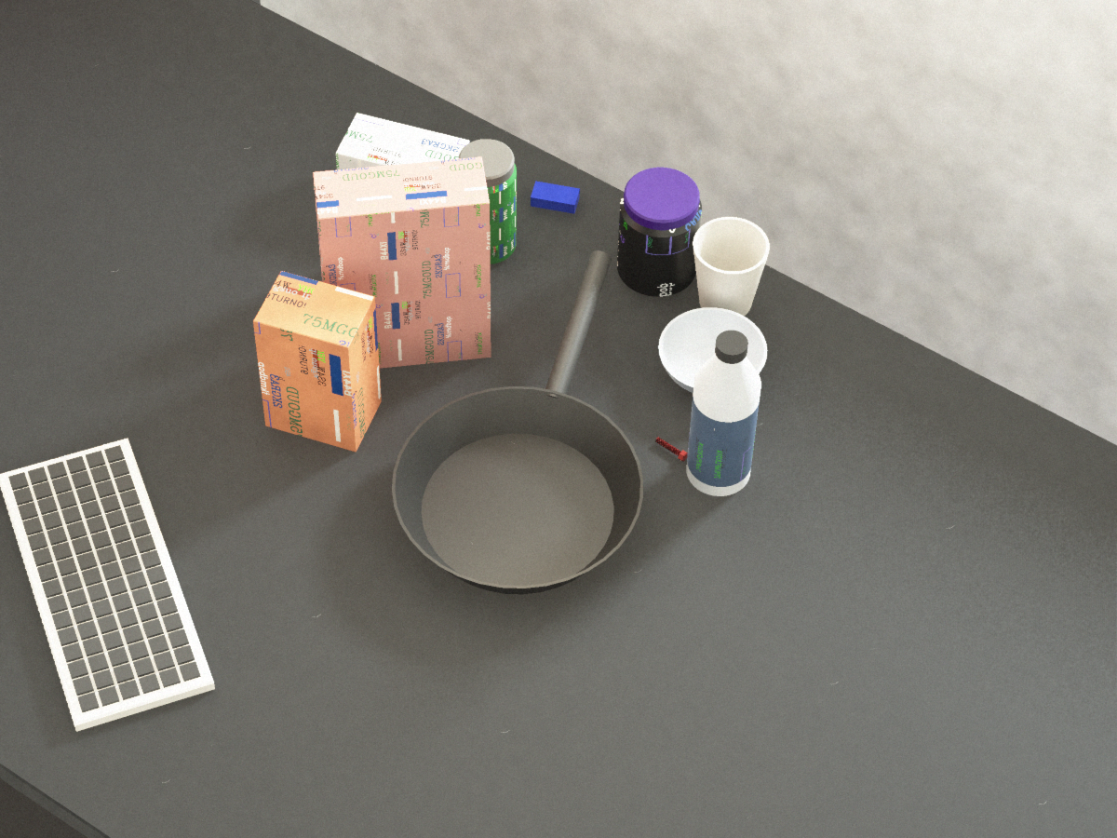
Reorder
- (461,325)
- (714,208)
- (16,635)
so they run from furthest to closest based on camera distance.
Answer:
(714,208), (461,325), (16,635)

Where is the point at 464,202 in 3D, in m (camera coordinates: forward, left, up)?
(2.434, 0.089, 0.204)

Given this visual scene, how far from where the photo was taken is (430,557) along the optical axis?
2407 millimetres

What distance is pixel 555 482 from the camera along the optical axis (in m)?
2.51

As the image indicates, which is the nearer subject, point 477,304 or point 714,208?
point 477,304

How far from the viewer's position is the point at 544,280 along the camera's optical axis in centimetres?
268.0

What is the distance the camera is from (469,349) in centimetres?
260.0

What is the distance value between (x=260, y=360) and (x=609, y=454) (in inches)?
13.75

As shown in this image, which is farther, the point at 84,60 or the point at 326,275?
the point at 84,60

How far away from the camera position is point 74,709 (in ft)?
7.66

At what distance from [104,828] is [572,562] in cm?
50.3

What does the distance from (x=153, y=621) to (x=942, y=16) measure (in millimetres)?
1060

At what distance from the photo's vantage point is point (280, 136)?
2802mm

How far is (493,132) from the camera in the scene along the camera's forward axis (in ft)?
9.22

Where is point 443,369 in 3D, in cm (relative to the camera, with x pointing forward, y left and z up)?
(260.5, 11.6, 5.0)

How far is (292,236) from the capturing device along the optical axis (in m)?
2.71

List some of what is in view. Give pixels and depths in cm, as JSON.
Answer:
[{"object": "pan", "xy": [521, 477], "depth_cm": 251.7}, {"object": "cup", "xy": [729, 263], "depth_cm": 266.0}]

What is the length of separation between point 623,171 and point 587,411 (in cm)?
80.1
